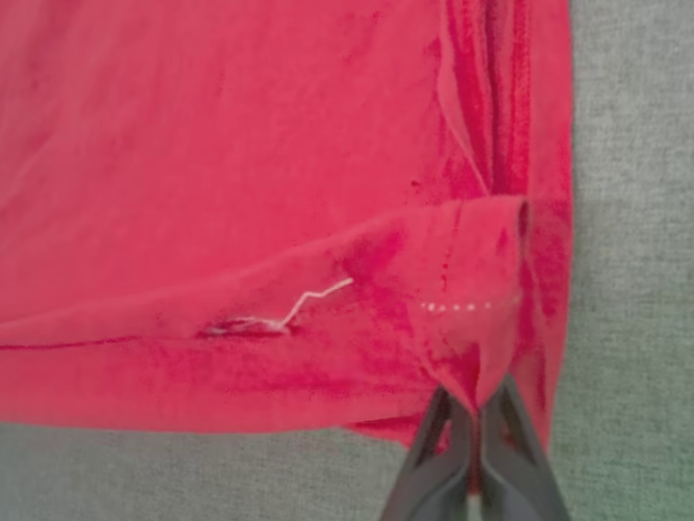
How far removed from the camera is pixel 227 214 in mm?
189

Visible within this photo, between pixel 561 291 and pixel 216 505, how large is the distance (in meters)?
0.123

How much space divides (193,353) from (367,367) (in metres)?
0.068

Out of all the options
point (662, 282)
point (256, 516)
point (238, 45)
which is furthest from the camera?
point (238, 45)

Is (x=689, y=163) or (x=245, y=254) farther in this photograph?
(x=245, y=254)

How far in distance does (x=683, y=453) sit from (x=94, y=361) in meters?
0.195

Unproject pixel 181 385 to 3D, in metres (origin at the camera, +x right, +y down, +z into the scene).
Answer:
(-0.053, 0.041, 0.179)

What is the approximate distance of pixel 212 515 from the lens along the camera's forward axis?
6.41 inches

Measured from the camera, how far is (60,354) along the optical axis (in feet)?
0.705

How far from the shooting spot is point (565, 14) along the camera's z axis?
144 mm

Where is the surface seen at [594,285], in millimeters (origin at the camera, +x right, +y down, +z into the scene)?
(60, 5, 118)

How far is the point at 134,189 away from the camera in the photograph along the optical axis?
0.716ft

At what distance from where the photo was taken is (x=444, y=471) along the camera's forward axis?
0.239 feet

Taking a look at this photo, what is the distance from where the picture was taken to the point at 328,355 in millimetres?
148

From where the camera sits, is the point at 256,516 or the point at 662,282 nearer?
the point at 662,282

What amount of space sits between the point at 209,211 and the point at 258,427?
3.02 inches

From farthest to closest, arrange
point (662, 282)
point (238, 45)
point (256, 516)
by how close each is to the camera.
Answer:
point (238, 45) → point (256, 516) → point (662, 282)

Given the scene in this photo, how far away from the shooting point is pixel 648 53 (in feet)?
0.424

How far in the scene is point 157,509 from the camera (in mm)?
176

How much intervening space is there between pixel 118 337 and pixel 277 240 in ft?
0.235

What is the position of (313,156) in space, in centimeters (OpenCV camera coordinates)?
(-1.0, -3.3, 17.7)

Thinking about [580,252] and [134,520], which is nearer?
[580,252]
